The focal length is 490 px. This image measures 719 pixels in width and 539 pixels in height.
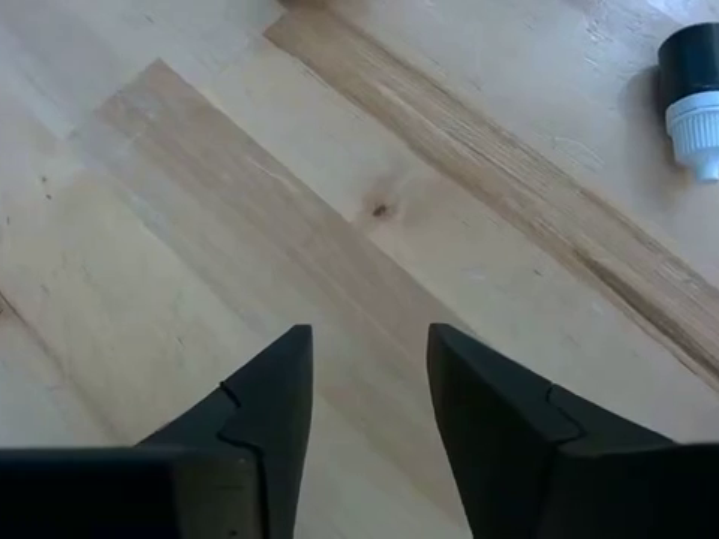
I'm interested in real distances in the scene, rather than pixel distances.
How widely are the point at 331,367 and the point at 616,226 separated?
9.6cm

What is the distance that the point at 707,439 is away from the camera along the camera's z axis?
0.14m

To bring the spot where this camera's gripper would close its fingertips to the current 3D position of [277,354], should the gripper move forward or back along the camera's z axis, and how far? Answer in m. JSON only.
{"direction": "back", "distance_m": 0.022}

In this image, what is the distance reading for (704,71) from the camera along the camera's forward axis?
149 millimetres

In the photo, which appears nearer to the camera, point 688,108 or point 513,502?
point 513,502

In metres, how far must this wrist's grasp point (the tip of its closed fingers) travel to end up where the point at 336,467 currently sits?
0.04

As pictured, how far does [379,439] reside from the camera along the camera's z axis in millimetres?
135

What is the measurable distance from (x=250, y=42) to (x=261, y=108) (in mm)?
26

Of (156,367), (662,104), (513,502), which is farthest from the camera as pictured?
(662,104)

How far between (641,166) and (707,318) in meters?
0.05

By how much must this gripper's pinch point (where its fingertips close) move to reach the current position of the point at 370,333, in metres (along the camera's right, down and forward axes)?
(-0.002, 0.000, 0.032)

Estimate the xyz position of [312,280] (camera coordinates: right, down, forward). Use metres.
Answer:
(-0.014, 0.003, 0.145)

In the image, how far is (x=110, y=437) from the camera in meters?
0.13

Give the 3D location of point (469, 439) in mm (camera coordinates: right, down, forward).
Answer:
(18, 28, 82)

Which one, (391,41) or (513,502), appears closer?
(513,502)

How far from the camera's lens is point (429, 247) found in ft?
0.49

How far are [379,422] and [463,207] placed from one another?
0.07 metres

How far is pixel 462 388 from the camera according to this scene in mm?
85

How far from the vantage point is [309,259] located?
0.15 m

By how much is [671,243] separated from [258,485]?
0.14 metres

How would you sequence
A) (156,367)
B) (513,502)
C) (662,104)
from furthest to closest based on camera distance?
(662,104)
(156,367)
(513,502)

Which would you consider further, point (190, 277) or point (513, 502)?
point (190, 277)

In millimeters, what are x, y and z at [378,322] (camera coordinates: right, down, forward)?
(5, 15, 143)

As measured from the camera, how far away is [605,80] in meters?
0.17

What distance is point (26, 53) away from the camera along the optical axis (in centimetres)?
16.2

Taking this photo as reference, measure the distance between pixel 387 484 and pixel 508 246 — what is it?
0.08 meters

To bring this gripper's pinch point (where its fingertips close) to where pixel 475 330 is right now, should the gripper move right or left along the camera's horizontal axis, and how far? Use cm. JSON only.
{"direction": "right", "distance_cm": 2.9}
